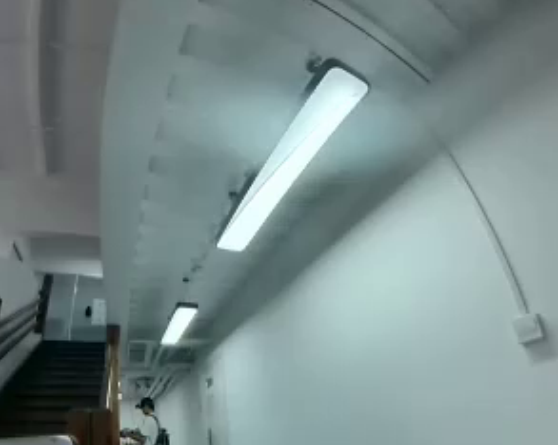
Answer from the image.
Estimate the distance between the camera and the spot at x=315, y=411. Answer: 1.53 m or so.
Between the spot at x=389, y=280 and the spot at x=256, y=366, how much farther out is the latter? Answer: By about 1.00 m.
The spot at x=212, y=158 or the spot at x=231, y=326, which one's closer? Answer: The spot at x=212, y=158, it seems.
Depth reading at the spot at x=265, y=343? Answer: Roughly 2.33 m.
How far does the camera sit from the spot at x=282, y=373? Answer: The spot at x=282, y=373 sits about 1.98 m away.
